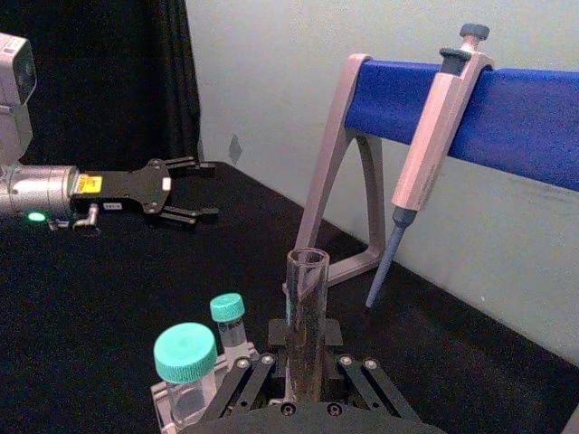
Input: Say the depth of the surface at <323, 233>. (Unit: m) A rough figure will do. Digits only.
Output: 0.58
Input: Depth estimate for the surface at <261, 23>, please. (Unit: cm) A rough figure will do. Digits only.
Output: 65
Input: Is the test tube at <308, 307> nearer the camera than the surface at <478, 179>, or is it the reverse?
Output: test tube at <308, 307>
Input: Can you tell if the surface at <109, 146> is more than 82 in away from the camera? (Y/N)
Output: N.
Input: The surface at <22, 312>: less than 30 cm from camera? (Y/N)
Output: N.
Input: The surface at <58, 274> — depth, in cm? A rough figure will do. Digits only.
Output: 47
